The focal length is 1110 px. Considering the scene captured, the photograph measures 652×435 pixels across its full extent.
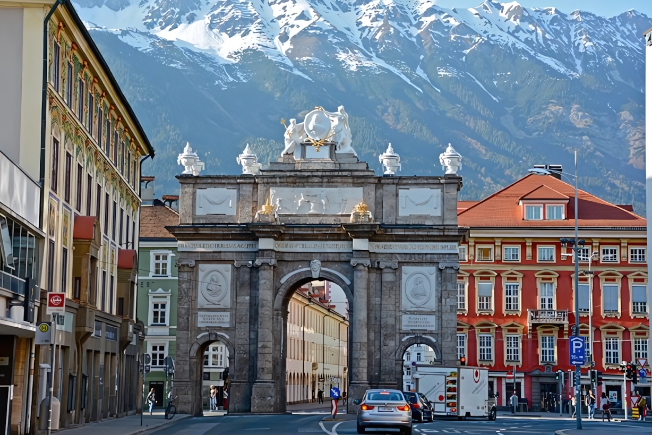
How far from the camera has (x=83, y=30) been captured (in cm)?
4113

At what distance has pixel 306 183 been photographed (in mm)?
70035

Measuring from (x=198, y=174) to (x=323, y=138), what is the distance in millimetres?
8609

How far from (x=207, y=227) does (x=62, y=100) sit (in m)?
31.3

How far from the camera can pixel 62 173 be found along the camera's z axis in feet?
132

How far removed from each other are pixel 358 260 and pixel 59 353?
1201 inches

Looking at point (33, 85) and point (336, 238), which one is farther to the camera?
point (336, 238)

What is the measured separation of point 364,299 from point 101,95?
998 inches

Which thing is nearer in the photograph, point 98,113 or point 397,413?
point 397,413

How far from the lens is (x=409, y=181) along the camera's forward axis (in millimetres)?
69656

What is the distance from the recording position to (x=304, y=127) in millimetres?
70870

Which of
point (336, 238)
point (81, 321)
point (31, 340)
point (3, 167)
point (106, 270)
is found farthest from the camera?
point (336, 238)

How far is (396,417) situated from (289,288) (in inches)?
1270

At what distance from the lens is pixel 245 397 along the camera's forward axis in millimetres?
68205

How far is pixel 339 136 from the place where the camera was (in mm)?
70772

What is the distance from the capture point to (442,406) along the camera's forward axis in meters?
62.4

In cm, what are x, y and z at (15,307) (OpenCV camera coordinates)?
(-885, 256, 3151)

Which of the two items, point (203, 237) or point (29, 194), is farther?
point (203, 237)

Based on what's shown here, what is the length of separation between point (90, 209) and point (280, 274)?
949 inches

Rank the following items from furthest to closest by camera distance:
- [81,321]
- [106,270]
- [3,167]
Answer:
[106,270] > [81,321] > [3,167]

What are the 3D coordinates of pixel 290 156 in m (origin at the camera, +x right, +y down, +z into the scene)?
(-2.27, -3.89, 71.26)

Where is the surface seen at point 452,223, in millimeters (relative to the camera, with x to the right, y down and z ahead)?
(7904, 397, 69271)

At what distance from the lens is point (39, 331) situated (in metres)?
26.3
